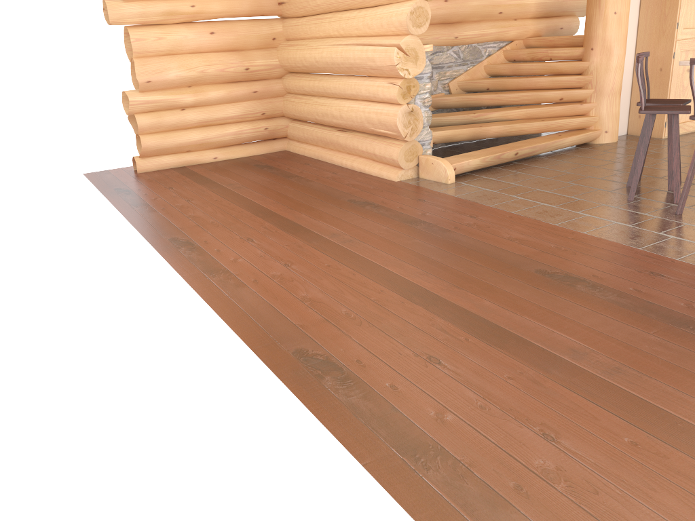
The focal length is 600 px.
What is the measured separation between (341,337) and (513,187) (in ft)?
12.2

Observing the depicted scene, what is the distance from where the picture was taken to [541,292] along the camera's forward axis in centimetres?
398

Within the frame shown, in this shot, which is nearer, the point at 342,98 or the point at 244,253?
the point at 244,253

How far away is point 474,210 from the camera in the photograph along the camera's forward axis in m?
5.84

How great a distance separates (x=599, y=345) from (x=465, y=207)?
9.32ft

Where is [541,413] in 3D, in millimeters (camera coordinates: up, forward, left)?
(-702, 2761, -889)

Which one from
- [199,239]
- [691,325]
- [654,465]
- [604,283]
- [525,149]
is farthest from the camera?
[525,149]

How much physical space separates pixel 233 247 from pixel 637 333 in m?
3.26

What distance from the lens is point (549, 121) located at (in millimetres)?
8104

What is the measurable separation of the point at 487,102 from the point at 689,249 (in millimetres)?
4538

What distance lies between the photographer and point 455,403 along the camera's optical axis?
9.44 ft

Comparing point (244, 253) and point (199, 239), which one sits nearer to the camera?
point (244, 253)

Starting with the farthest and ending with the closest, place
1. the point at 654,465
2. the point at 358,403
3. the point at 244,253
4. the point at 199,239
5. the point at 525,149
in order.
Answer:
the point at 525,149 → the point at 199,239 → the point at 244,253 → the point at 358,403 → the point at 654,465

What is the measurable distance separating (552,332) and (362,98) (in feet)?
15.8

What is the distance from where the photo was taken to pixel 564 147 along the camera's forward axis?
26.9ft

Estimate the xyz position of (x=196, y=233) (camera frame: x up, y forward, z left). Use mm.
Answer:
(254, 5712, 1433)

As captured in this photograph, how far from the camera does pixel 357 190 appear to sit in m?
6.89

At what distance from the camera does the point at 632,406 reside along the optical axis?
109 inches

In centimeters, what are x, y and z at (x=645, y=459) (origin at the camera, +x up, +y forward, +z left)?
(-81, 243, -121)

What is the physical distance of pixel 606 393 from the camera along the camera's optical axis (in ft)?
9.42

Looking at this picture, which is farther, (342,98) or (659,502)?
(342,98)

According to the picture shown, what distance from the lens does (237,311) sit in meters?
4.02

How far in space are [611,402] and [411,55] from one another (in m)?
4.93
